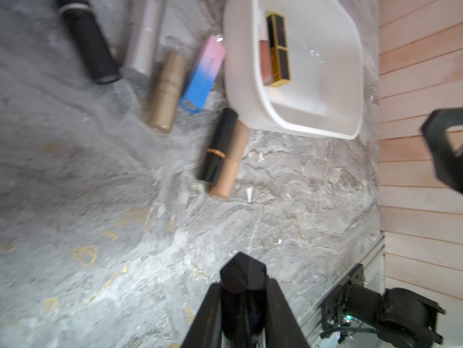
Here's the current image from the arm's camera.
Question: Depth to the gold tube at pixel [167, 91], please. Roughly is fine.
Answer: approx. 0.16 m

